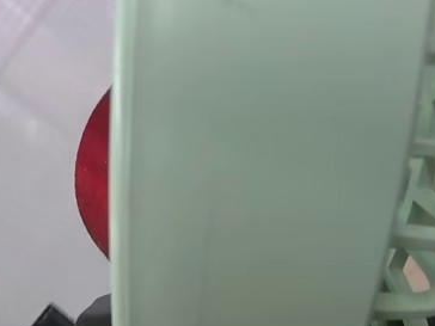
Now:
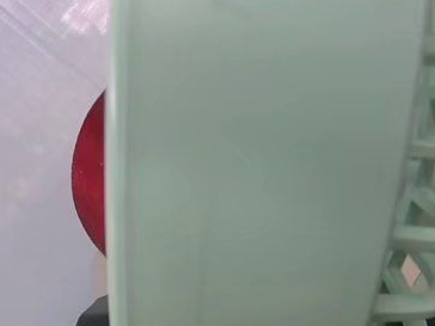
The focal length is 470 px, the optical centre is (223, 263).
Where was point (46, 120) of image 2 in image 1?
hidden
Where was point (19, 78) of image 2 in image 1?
hidden
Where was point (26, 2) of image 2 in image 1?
out of view
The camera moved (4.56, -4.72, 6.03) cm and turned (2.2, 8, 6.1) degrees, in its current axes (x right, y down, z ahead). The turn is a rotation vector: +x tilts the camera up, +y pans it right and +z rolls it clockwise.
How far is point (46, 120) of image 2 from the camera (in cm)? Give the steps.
In image 1: hidden, so can't triangulate
Depth by eye ≈ 70.0 cm
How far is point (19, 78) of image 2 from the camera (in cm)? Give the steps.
In image 1: hidden, so can't triangulate
Depth by eye ≈ 66.6 cm
